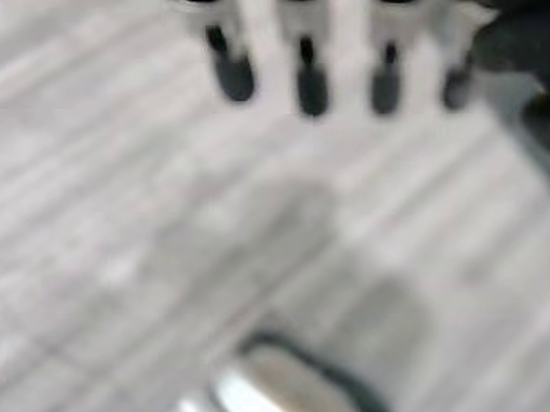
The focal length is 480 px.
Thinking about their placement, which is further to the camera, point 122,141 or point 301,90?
point 122,141

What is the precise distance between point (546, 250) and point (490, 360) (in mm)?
161

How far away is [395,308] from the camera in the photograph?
0.56 meters

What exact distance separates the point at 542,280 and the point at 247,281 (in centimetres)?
37.4

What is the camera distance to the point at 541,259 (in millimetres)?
587

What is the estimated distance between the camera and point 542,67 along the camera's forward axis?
62mm

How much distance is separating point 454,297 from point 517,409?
0.495 feet

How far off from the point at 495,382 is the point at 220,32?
0.57 meters

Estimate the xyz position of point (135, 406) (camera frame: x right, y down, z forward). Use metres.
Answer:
(-0.146, 0.214, 0.532)

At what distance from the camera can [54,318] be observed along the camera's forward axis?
544 mm

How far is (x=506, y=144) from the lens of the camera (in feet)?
2.01

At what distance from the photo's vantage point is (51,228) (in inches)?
22.13

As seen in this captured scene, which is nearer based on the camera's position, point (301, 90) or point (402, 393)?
point (301, 90)

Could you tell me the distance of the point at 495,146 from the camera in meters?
0.61

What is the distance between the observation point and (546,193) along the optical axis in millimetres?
604

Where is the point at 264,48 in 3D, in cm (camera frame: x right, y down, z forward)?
(-1.1, -20.0, 61.6)

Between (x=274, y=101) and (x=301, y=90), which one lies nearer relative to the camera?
(x=301, y=90)

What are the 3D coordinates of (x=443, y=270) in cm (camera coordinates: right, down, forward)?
(21.1, 8.1, 57.7)

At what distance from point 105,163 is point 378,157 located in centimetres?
32.7

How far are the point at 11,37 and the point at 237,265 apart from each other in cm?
38.1

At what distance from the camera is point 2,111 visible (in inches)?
23.12
